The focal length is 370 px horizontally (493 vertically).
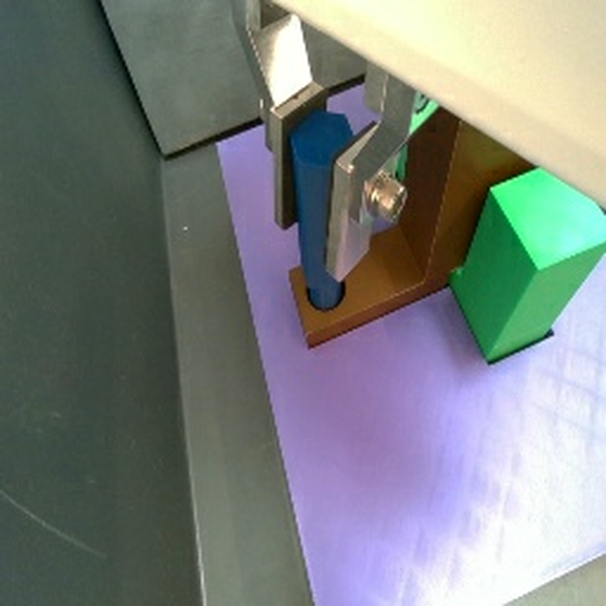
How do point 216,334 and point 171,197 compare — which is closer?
point 216,334

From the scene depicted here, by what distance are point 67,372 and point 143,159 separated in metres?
0.177

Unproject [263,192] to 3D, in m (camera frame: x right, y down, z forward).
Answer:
(-0.019, -0.051, 0.225)

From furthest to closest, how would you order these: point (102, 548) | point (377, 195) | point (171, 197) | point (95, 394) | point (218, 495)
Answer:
point (171, 197) > point (218, 495) > point (95, 394) > point (102, 548) > point (377, 195)

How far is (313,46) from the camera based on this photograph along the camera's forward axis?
32.2cm

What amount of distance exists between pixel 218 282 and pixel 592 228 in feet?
0.701

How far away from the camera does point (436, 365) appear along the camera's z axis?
6.68 inches

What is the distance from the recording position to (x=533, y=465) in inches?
5.82

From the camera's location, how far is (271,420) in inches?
8.79

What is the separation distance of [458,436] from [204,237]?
0.685 ft

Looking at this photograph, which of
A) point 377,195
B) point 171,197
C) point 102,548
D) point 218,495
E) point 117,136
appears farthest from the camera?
point 171,197

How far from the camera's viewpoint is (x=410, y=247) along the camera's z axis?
181 mm

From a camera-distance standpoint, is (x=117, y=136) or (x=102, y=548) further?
(x=117, y=136)

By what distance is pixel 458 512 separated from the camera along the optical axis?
144mm

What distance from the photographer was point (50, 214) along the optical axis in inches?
7.43

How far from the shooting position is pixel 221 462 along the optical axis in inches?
8.54

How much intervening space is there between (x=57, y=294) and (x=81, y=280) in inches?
0.74

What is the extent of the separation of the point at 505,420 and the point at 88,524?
176 mm

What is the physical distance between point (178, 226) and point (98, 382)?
0.140m

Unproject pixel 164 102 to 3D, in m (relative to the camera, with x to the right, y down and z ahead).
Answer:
(-0.112, -0.130, 0.316)

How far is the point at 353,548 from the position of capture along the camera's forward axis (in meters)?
0.144

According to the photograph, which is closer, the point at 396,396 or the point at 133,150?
the point at 396,396

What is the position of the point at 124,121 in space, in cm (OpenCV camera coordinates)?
(-13.6, -10.9, 29.1)
